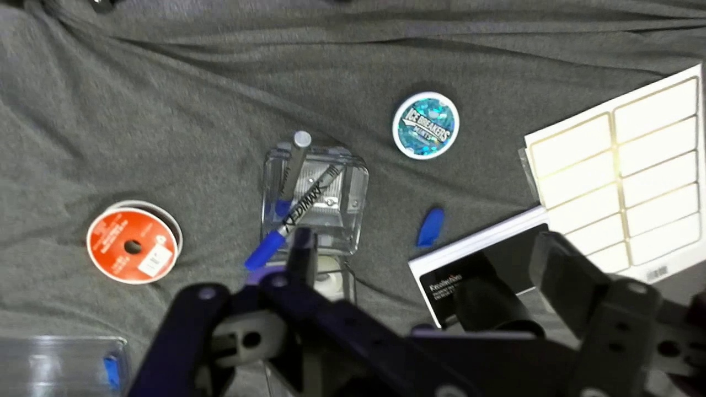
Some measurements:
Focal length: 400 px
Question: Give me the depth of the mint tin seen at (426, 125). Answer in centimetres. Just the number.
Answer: 46.5

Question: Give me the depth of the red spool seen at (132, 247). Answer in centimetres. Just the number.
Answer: 48.1

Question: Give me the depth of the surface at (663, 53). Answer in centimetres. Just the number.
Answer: 47.4

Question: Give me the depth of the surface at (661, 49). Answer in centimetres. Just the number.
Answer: 47.2

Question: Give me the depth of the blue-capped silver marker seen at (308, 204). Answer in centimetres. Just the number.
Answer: 41.9

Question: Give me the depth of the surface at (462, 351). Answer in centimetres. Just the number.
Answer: 9.1

